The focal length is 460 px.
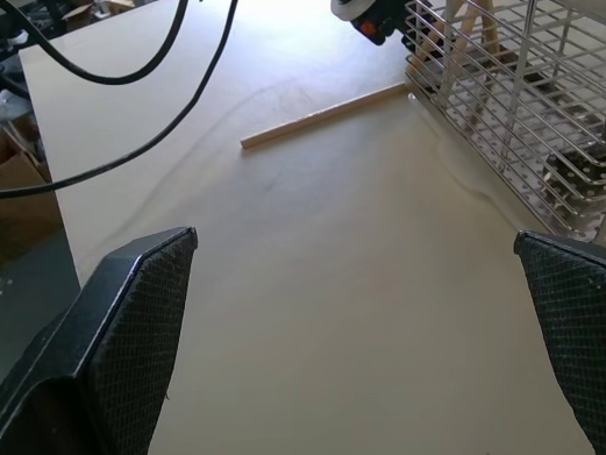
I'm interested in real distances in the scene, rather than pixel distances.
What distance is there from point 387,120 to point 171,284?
315 millimetres

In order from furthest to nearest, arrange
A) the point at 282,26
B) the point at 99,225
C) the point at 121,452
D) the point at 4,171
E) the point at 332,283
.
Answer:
the point at 4,171 → the point at 282,26 → the point at 99,225 → the point at 332,283 → the point at 121,452

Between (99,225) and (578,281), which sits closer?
(578,281)

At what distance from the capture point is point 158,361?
0.078m

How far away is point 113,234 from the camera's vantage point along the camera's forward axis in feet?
1.068

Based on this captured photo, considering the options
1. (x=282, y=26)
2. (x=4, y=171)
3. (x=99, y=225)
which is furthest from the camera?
(x=4, y=171)

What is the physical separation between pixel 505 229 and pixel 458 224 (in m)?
0.026

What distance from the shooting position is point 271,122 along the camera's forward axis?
394 mm

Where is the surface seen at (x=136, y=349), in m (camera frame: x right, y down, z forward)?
(-0.025, 0.018, 0.068)

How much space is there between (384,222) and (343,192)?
0.134 feet

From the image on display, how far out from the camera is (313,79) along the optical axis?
432 millimetres

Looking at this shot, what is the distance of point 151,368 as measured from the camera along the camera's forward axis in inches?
2.94

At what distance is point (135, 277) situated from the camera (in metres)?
0.071

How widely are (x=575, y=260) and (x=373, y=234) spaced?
0.205 metres

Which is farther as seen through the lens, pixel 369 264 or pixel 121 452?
pixel 369 264

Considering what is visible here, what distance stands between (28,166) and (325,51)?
1079mm

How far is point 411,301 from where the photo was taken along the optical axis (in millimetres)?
249

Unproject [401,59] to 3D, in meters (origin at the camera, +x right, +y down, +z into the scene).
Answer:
(0.094, -0.160, 0.434)

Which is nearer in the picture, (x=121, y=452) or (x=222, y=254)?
(x=121, y=452)

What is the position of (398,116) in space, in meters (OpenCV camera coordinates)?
(0.077, -0.089, 0.371)

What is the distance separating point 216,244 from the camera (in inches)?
11.90

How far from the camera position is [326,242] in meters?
0.288

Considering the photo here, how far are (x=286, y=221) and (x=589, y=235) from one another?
0.176m
